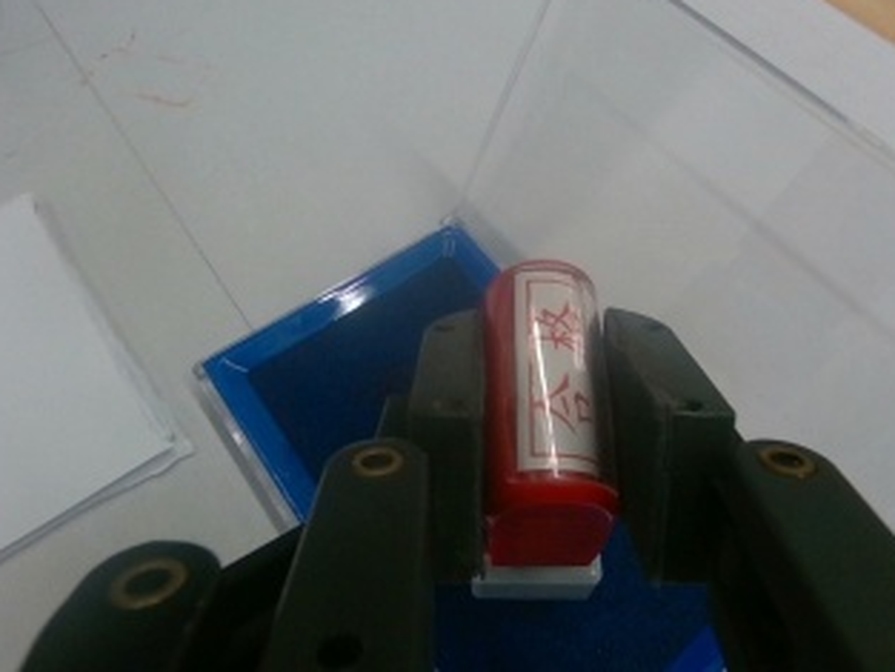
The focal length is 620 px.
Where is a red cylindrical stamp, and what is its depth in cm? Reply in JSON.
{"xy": [553, 501], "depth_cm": 8.3}
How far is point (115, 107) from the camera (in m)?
0.23
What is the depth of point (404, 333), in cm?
17.0
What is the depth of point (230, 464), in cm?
16.3
